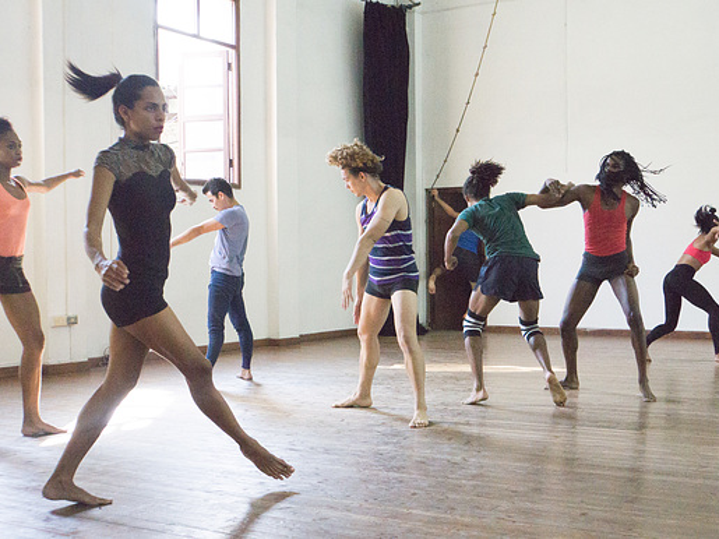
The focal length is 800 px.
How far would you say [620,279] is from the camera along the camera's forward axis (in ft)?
16.6

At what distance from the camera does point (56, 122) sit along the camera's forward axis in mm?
6359

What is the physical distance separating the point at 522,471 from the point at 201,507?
51.6 inches

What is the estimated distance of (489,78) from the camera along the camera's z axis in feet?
33.6

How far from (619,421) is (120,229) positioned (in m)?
2.91

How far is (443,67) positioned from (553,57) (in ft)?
4.88

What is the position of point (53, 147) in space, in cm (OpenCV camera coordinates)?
(-242, -97, 632)

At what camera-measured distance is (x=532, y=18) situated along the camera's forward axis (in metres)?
9.90

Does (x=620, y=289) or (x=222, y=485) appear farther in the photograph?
(x=620, y=289)

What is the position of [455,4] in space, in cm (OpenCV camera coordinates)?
(125, -343, 1046)

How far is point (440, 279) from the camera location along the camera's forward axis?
10582 mm

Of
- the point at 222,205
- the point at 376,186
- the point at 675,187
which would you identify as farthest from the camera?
the point at 675,187

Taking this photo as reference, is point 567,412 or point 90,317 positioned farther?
point 90,317

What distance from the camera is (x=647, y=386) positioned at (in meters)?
5.08

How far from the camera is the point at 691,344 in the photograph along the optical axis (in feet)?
28.0

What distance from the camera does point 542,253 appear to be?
390 inches

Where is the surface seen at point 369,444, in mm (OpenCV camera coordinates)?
(46, 834, 3829)

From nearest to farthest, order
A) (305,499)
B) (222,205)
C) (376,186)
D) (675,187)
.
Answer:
1. (305,499)
2. (376,186)
3. (222,205)
4. (675,187)

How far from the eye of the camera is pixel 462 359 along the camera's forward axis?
7.33 metres

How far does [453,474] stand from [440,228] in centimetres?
749

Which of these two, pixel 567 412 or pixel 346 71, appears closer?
pixel 567 412

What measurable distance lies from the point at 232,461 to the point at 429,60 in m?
8.19

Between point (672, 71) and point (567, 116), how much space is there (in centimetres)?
124
